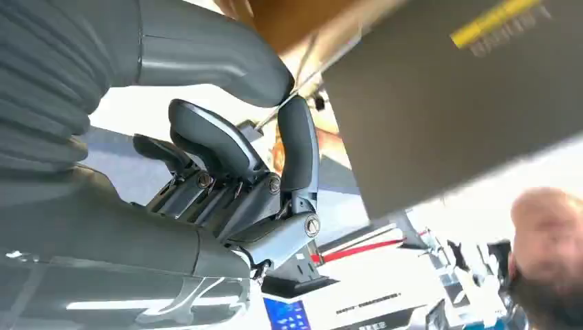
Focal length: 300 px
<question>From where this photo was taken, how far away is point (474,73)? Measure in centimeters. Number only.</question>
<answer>27.5</answer>
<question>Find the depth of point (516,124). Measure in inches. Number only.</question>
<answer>9.3</answer>
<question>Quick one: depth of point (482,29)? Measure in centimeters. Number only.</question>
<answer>28.9</answer>
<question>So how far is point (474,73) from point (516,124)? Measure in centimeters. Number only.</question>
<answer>6.7</answer>
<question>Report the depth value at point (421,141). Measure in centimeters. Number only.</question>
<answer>27.9</answer>
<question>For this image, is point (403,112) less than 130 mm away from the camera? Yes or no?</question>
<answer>no</answer>
